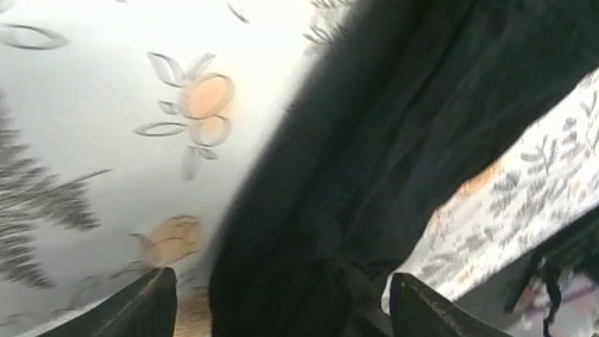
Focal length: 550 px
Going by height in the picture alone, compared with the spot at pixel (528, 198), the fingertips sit lower.
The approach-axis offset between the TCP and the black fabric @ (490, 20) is 5 cm.
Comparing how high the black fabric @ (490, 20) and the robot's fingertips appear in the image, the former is higher.
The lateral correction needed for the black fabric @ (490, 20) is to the right.
